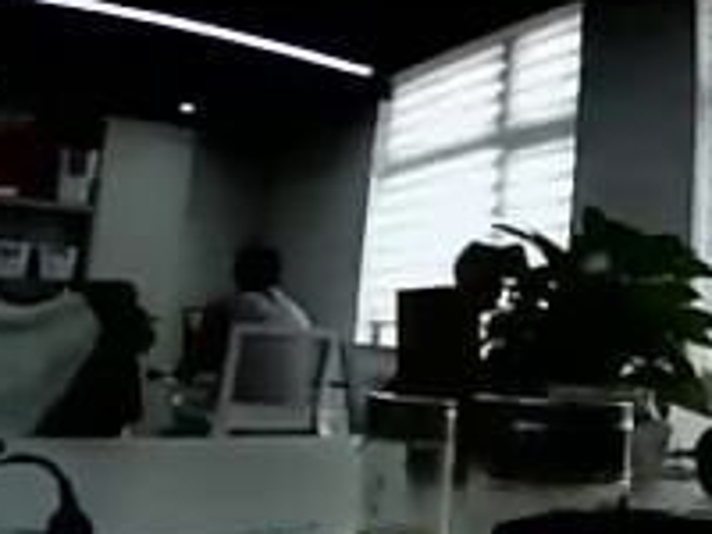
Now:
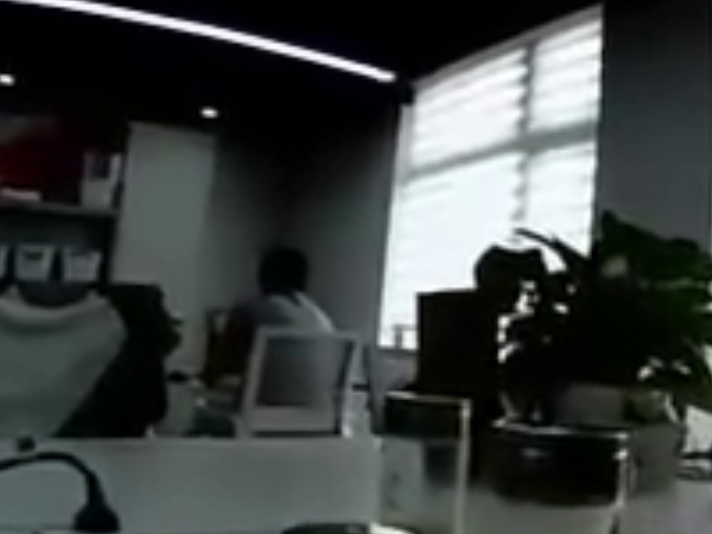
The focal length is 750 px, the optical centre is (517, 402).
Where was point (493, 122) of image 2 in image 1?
[470, 118]
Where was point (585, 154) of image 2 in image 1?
[563, 150]
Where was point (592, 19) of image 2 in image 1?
[572, 15]
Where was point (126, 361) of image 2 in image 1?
[100, 358]
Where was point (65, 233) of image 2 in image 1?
[42, 229]
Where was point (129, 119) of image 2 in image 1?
[106, 114]
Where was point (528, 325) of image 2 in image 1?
[510, 321]
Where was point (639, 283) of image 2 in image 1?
[621, 278]
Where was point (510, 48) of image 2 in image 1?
[489, 44]
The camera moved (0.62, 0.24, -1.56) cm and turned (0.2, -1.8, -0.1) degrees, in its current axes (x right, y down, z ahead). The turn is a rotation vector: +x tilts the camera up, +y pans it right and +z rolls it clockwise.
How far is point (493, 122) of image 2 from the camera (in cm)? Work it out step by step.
Match in image 1: (470, 118)
Lens distortion: too large to triangulate
Depth by eye ≈ 376.6 cm
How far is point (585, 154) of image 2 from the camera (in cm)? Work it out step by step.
Match in image 1: (563, 150)
Lens distortion: too large to triangulate
Depth by eye ≈ 326.6 cm
